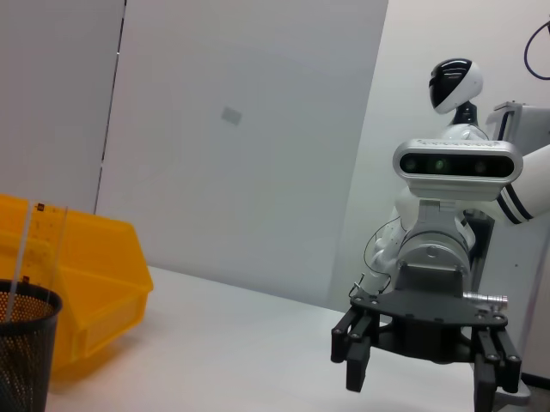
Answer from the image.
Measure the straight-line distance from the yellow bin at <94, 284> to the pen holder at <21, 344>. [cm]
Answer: 23.9 centimeters
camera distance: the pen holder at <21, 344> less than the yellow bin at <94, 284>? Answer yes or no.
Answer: yes
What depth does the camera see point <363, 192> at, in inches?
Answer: 100.9 inches
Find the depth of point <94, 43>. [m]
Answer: 0.768 meters
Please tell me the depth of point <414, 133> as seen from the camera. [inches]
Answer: 98.7 inches
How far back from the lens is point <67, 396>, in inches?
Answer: 16.7 inches
